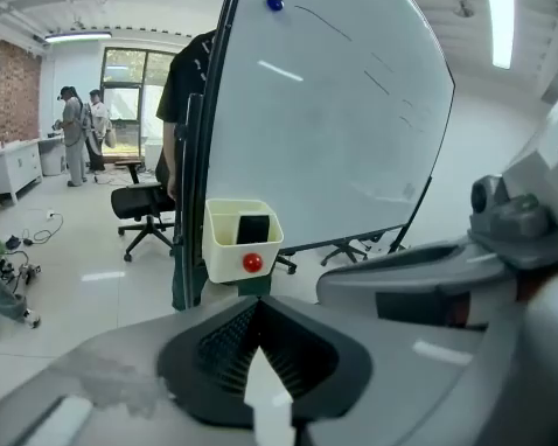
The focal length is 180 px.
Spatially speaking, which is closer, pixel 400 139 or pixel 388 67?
pixel 388 67

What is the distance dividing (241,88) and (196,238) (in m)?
0.279

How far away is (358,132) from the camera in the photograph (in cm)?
39.1

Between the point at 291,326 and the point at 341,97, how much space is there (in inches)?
16.26

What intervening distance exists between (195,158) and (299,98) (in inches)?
8.51

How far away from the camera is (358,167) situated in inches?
17.94

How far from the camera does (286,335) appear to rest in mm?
84

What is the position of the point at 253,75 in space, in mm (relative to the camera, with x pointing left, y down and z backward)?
(32, -233, -221)

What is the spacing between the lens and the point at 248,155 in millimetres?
293

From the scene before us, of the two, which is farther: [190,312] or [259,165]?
[259,165]

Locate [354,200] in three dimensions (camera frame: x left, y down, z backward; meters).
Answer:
(-0.229, -0.065, -0.522)

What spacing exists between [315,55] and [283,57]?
7.4 cm

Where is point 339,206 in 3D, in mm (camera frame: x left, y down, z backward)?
(-171, -46, -496)

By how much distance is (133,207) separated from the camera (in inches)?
41.40

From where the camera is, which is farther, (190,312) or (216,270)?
(216,270)

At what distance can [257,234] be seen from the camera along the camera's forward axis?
13.02 inches

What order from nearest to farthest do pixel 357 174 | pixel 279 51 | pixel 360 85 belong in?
1. pixel 279 51
2. pixel 360 85
3. pixel 357 174

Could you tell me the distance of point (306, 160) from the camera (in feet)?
1.179

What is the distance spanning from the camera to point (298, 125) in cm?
30.7

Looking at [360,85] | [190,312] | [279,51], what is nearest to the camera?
[190,312]

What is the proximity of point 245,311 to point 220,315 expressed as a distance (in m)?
0.019

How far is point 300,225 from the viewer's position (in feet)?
1.495

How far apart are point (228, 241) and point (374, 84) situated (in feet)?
1.641
